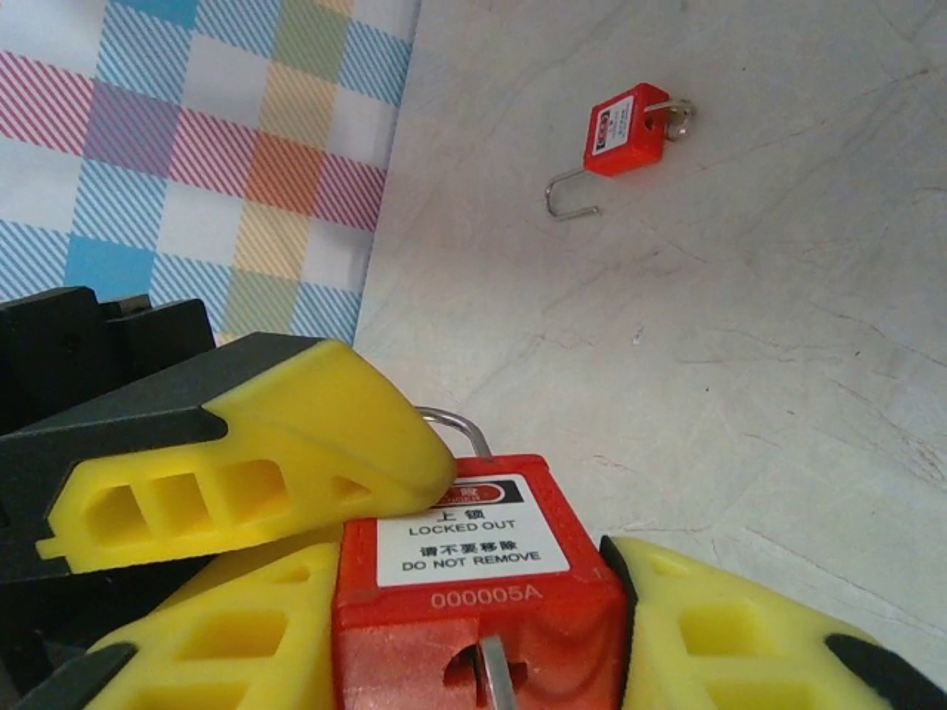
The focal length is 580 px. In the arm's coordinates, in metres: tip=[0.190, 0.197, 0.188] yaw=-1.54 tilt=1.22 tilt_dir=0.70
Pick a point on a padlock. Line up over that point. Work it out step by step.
Padlock: at (481, 599)
Where the gripper would land: (475, 576)
Gap right in the picture: about 0.017 m
Gap up in the picture: about -0.004 m
Picture right, in the arm's axes = (cos(yaw), sin(yaw)) = (cos(-1.54), sin(-1.54)) = (0.031, -1.000)
Picture up, in the arm's axes = (-sin(yaw), cos(yaw)) = (1.000, 0.031)
Move = gap right * picture right + gap up * picture up = 0.017 * (0.031, -1.000) + (-0.004) * (1.000, 0.031) = (-0.003, -0.017) m
Target = tip + move = (0.190, 0.197) + (-0.003, -0.017) = (0.187, 0.180) m
Distance to move = sqrt((-0.003)^2 + (-0.017)^2) = 0.017 m
Lined up before the move (within 0.02 m)? 0.017 < 0.02, so yes
